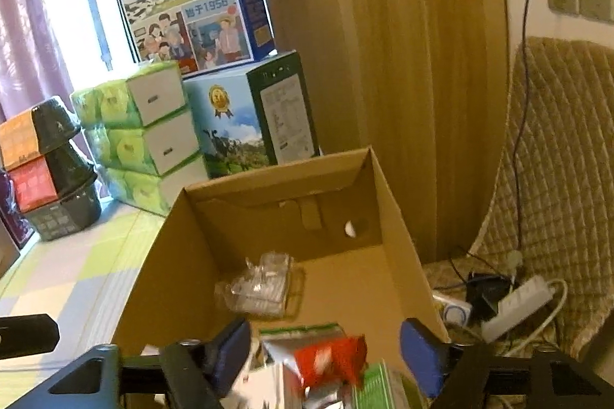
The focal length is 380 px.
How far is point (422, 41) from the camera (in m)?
0.673
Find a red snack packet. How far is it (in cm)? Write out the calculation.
Location: (333, 360)
Edges: (298, 366), (365, 360)
Apparent span = sqrt((365 - 298)**2 + (366 - 360)**2) = 67 px
True span ~ 4.9 cm
Distance = focal length * true span / apparent span = 380 * 4.9 / 67 = 27.8 cm
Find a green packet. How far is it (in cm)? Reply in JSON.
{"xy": [389, 399], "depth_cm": 23.4}
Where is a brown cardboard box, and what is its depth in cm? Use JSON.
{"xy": [364, 282], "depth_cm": 41.8}
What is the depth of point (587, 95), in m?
0.466
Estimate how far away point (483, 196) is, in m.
0.922
